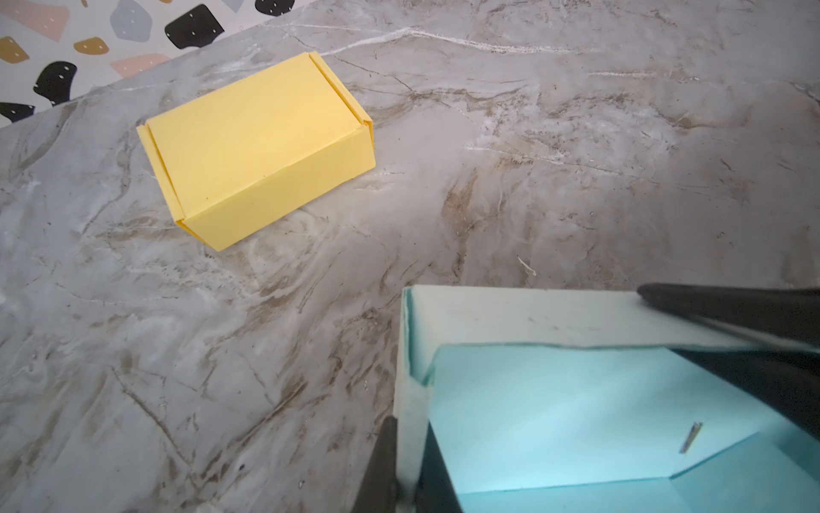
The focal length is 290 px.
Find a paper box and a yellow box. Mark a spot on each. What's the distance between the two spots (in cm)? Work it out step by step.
Paper box: at (573, 419), depth ≈ 12.3 cm
Yellow box: at (257, 146), depth ≈ 21.5 cm
Difference in the image plane ≈ 23.3 cm
Depth difference = 21.5 - 12.3 = 9.2 cm
Total distance = √(difference in the image plane² + depth difference²) = √(23.3² + 9.2²) = 25.1 cm
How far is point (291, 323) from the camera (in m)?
0.211
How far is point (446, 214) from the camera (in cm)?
24.1
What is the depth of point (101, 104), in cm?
29.8
